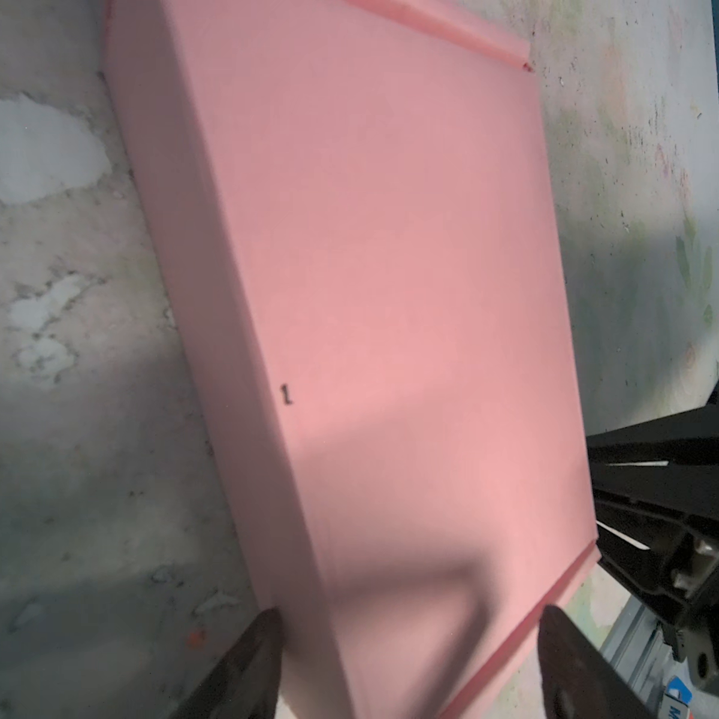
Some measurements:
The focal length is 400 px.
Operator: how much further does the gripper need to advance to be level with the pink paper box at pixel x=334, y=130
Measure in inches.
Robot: 1.2
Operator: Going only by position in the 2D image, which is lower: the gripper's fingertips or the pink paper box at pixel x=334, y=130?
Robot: the gripper's fingertips
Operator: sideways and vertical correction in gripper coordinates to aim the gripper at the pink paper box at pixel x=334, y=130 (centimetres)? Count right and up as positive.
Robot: -1.3, 9.5
